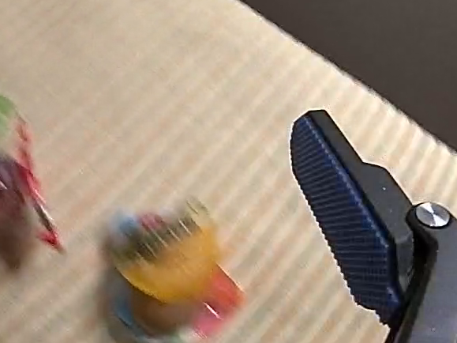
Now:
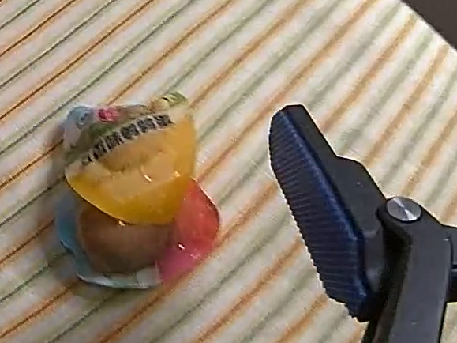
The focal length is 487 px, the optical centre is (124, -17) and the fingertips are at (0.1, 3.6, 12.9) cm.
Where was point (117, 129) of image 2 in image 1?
[157, 236]
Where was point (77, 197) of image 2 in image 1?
[128, 284]
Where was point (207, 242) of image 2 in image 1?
[231, 307]
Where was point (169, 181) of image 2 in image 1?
[200, 271]
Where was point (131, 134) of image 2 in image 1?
[168, 239]
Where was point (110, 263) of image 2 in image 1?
[159, 329]
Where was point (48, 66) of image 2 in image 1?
[92, 185]
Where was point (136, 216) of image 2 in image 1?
[173, 295]
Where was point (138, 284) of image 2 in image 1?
[182, 342]
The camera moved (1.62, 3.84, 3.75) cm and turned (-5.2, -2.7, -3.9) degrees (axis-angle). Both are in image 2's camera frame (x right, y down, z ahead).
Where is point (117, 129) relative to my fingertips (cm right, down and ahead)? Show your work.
Match in image 1: (157, 236)
Lens distortion: too large to triangulate
Estimated depth ≈ 13.3 cm
Right of the camera = (x − centre x) × depth ÷ focal length = (117 − 124) × 13.3 ÷ 487 = -0.2 cm
Down from the camera = (y − centre y) × depth ÷ focal length = (129 − (-17)) × 13.3 ÷ 487 = 4.0 cm
From the fingertips = (right, down, depth) − fingertips = (-0.2, 4.0, 13.3) − (0.1, 3.6, 12.9) = (-0.3, 0.4, 0.4) cm
Between the fingers? yes
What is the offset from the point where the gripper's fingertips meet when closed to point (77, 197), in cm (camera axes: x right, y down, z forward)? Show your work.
Match in image 1: (128, 284)
Lens distortion: noticeable, but triangulation still works here
With the camera's turn undone = (128, 284) rotated by (5.2, 2.7, 3.9) degrees = (132, 227)
Disparity in x = 132 − 77 = 55 px
Pixels from centre = 132 − 124 = 8 px
Depth = (focal length × move right − pixels from centre × move ahead) ÷ disparity = (487 × 1.62 − 8 × 3.75) ÷ 55 = (788.94 − 30) ÷ 55 = 758.94 ÷ 55 = 13.8 cm
Right of the camera ≈ -1.4 cm
Down from the camera ≈ 6.5 cm
From the fingertips = (right, down, depth) − fingertips = (-1.4, 6.5, 13.8) − (0.1, 3.6, 12.9) = (-1.5, 2.9, 0.9) cm
Between the fingers? no
